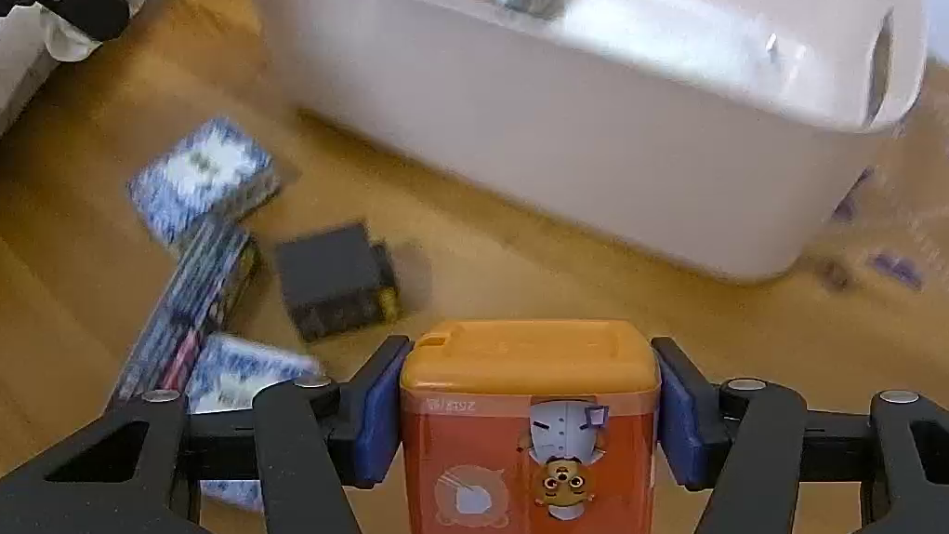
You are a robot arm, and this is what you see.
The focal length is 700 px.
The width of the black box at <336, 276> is 0.047 metres.
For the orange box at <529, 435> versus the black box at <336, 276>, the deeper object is the black box.
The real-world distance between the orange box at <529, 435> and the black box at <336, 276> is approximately 0.170 metres.
